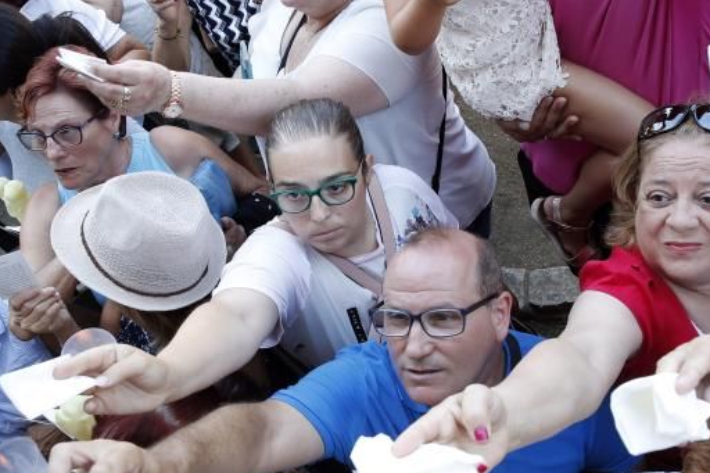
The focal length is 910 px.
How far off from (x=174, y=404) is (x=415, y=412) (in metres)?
0.61

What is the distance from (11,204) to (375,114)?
1.44 m

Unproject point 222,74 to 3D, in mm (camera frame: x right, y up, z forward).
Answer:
(-595, 730, 4242)

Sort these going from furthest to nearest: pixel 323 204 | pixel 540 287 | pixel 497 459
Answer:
pixel 540 287 → pixel 323 204 → pixel 497 459

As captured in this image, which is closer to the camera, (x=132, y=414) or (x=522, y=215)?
(x=132, y=414)

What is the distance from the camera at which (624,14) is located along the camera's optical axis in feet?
8.83

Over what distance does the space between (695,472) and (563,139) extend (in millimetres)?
1504

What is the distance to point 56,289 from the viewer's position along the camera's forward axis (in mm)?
3117

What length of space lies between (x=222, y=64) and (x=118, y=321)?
1.52 m

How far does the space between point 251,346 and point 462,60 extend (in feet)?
3.65

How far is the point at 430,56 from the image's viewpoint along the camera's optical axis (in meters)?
3.03

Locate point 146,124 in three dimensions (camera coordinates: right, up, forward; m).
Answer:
(-0.83, 0.44, 3.75)

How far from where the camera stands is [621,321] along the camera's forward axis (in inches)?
80.0

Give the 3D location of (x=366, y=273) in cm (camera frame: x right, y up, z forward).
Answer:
(4, -11, 265)

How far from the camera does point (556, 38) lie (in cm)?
286

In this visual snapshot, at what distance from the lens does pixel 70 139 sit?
3.05 meters

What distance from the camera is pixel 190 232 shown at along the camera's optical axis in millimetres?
2696

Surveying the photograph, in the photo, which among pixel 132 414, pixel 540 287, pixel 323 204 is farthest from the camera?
pixel 540 287

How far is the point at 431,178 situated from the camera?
324 cm

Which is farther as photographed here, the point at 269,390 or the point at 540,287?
the point at 540,287

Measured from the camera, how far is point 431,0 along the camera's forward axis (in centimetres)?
255

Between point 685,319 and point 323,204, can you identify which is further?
point 323,204

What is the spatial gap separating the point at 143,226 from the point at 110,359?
0.85 meters
